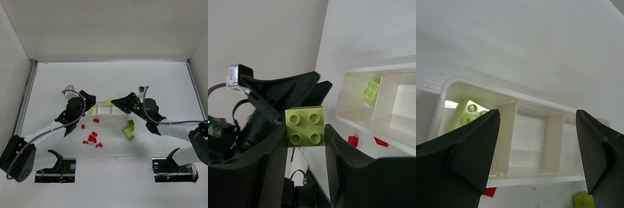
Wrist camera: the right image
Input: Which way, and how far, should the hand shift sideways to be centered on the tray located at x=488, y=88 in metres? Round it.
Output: 0.05 m left to line up with the tray located at x=488, y=88.
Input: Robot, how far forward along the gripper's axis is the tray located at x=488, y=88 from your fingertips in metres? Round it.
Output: It's 0.05 m.
